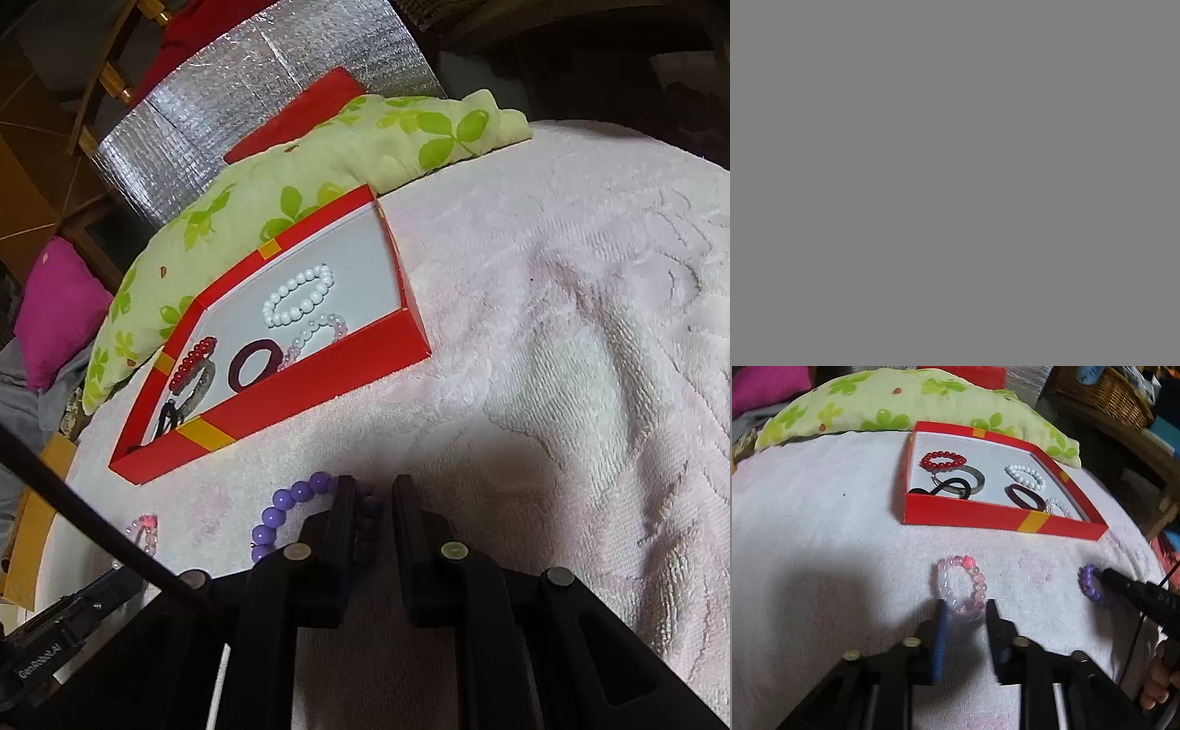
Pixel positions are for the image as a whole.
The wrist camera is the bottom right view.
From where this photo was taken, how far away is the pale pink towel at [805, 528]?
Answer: Along the camera's viewing axis, the pale pink towel at [805, 528] is 14.1 cm out.
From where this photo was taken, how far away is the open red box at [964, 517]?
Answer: Along the camera's viewing axis, the open red box at [964, 517] is 17.1 cm out.
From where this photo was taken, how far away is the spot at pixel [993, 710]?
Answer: Along the camera's viewing axis, the spot at pixel [993, 710] is 9.0 cm out.
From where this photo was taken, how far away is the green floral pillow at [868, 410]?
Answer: Along the camera's viewing axis, the green floral pillow at [868, 410] is 29.1 cm out.
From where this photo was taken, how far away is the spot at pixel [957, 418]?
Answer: Along the camera's viewing axis, the spot at pixel [957, 418] is 34.5 cm out.
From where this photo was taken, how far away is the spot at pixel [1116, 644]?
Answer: Along the camera's viewing axis, the spot at pixel [1116, 644] is 12.8 cm out.
